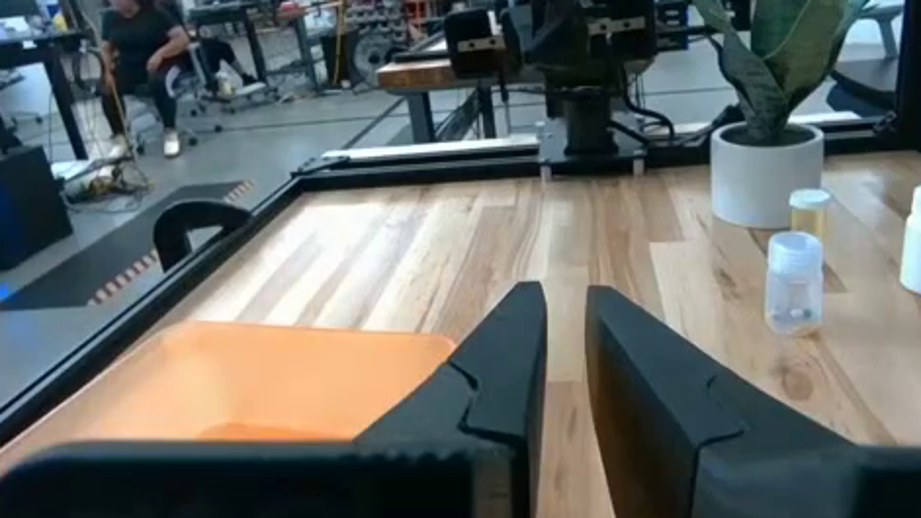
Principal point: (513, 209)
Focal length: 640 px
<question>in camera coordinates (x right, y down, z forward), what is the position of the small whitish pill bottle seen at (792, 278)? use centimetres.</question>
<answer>(17.9, 4.5, 40.5)</answer>
